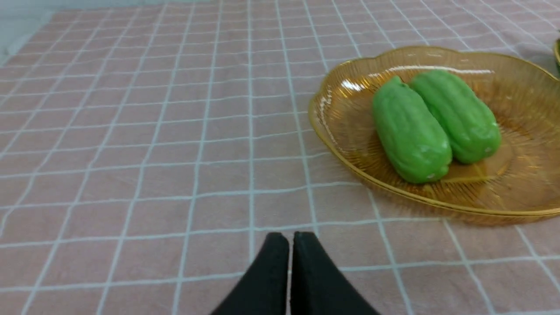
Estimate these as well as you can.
Where along the depth axis is pixel (286, 267), counting from the camera, in cm?
=> 9.4 centimeters
Does the camera see pixel (523, 172) from a shorter distance than pixel (283, 282)?
=> no
So how far is pixel (286, 267) from pixel (47, 178), in cm?
=> 32.2 centimeters
What's the range from the camera to pixel (42, 122), in cm?
=> 41.5 centimeters
Between pixel (8, 94) and pixel (47, 178), what's closest to the camera?
=> pixel (47, 178)
I want to know how far pixel (289, 238) is from the camera. In cm, please.
=> 26.3 centimeters
Judging from the image, how far is pixel (42, 122) from pixel (289, 238), in cm?
=> 31.2 centimeters
